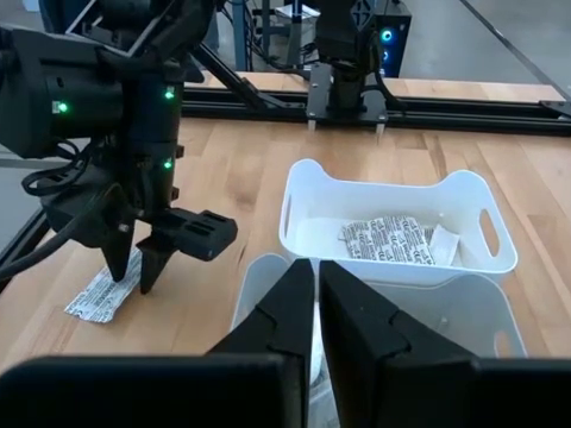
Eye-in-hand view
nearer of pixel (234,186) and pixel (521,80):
pixel (234,186)
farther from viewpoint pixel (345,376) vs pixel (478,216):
pixel (478,216)
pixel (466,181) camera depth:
39.5 centimeters
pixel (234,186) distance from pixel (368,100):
27.6 centimeters
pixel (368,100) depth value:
62.6 centimeters
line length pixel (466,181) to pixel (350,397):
36.8 centimeters
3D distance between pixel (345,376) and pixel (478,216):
33.9 centimeters
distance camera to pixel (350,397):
7.7 centimeters
